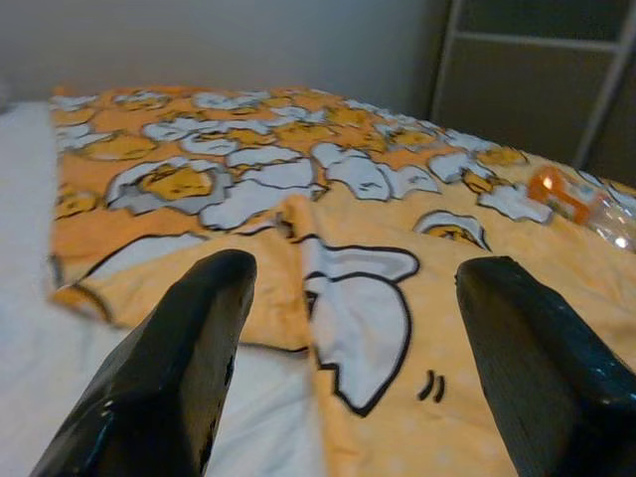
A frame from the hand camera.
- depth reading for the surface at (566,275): 46.5 cm
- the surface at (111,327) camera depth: 34.2 cm
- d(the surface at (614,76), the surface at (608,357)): 154.8 cm
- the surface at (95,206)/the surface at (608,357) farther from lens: the surface at (95,206)
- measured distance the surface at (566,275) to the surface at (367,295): 26.6 cm
